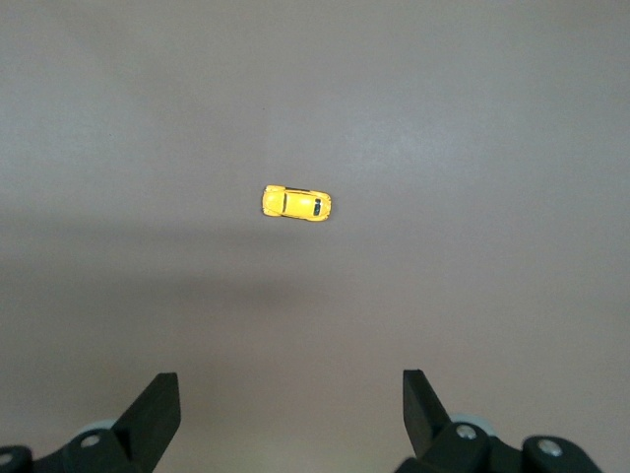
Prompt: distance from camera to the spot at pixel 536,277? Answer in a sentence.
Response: From the viewpoint of this photo, the spot at pixel 536,277 is 61.2 cm away.

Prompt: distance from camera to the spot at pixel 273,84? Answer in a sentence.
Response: From the viewpoint of this photo, the spot at pixel 273,84 is 58.4 cm away.

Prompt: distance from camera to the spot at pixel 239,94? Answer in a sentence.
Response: From the viewpoint of this photo, the spot at pixel 239,94 is 58.8 cm away.

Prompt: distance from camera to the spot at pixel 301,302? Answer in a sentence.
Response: From the viewpoint of this photo, the spot at pixel 301,302 is 63.3 cm away.

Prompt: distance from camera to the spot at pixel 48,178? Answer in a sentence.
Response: From the viewpoint of this photo, the spot at pixel 48,178 is 61.9 cm away.

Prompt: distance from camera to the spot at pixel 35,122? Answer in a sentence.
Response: From the viewpoint of this photo, the spot at pixel 35,122 is 60.7 cm away.

